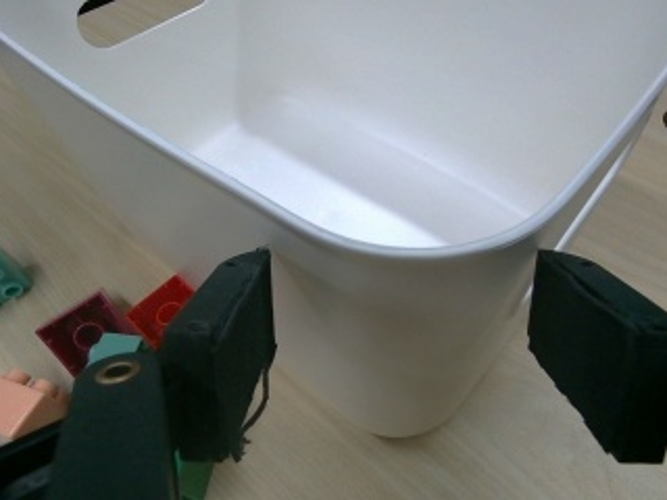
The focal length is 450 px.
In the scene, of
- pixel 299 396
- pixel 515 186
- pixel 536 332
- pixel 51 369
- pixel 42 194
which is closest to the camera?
pixel 536 332

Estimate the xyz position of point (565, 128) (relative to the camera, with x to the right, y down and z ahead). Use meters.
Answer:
(0.120, -0.063, 0.226)

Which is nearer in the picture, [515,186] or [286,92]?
[515,186]

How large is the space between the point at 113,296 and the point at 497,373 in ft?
0.688

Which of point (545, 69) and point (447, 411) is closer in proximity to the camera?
point (447, 411)

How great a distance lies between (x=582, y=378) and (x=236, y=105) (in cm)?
30.7

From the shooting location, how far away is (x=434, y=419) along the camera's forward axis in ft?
0.561

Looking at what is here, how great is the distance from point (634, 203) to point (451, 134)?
0.400ft

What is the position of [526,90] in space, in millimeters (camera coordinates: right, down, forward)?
(101, -84, 231)

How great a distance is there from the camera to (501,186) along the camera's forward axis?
10.52 inches

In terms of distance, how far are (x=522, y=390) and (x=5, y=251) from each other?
0.289 m

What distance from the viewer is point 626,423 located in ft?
0.213

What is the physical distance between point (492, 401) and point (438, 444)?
0.033 m

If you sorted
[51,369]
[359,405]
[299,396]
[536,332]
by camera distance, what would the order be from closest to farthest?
1. [536,332]
2. [359,405]
3. [299,396]
4. [51,369]

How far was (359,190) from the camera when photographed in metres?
0.287

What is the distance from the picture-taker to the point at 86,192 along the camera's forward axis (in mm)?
317

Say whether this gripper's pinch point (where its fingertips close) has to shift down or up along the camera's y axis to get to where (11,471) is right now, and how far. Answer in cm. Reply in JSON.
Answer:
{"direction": "down", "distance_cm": 2.1}

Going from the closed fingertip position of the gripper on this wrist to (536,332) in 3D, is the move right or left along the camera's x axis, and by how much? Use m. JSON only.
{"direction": "right", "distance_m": 0.025}

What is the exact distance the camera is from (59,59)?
0.237 metres

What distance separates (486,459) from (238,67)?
0.285 metres

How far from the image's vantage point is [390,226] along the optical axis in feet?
0.875

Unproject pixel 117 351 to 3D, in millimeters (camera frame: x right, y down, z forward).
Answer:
(-94, 44, 204)

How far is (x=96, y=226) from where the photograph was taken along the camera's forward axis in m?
0.296

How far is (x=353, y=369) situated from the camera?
11.8 centimetres

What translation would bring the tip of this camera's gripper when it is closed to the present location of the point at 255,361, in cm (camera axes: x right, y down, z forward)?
(-2.9, 1.3, -3.2)

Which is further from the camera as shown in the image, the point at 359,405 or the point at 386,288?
the point at 359,405

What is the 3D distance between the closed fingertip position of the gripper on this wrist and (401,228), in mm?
156
